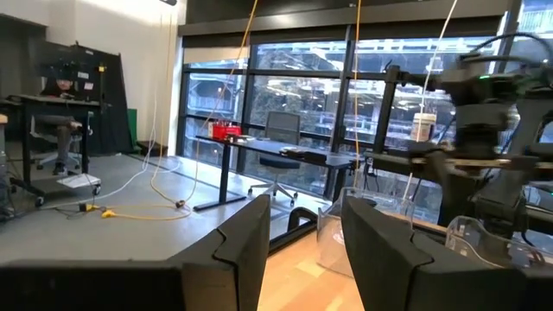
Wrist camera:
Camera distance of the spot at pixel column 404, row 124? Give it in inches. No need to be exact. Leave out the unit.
124
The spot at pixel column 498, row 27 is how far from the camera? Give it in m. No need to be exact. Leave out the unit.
2.71
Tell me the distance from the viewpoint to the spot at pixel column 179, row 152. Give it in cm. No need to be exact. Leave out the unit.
524
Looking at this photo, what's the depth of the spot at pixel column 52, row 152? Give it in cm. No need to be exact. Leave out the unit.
297
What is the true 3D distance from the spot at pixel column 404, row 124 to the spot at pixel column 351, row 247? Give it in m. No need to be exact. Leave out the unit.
3.40
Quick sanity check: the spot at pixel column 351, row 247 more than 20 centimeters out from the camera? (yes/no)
no
